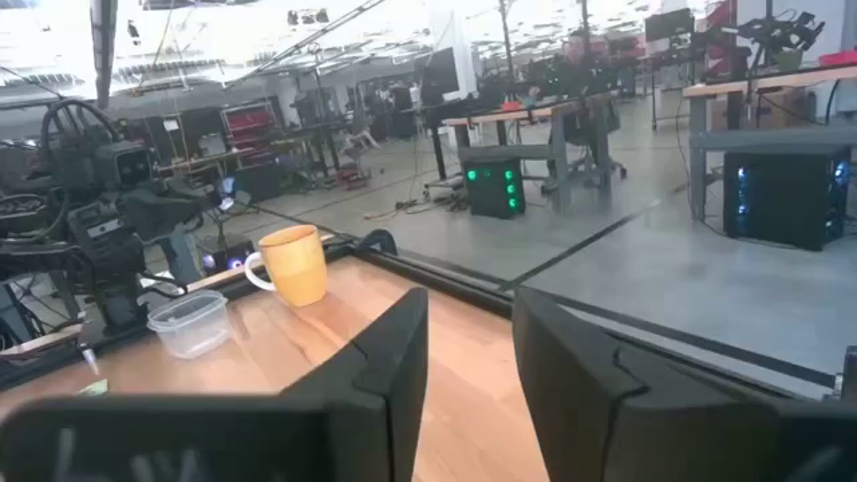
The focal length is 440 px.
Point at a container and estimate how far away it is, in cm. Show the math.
Location: (189, 322)
Opposite edges: (180, 299), (207, 351)
Apparent size = sqrt((207 - 180)^2 + (351 - 299)^2) = 59 px
Real size: about 7.9 cm
Distance from the camera = focal length * real size / apparent size = 440 * 7.9 / 59 = 58.9 cm
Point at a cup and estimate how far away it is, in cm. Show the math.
Location: (296, 264)
Opposite edges: (278, 231), (293, 307)
Apparent size = sqrt((293 - 278)^2 + (307 - 231)^2) = 77 px
Real size: about 11.4 cm
Distance from the camera = focal length * real size / apparent size = 440 * 11.4 / 77 = 65.1 cm
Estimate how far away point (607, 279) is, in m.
2.438
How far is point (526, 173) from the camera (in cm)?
393.9
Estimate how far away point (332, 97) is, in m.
5.272
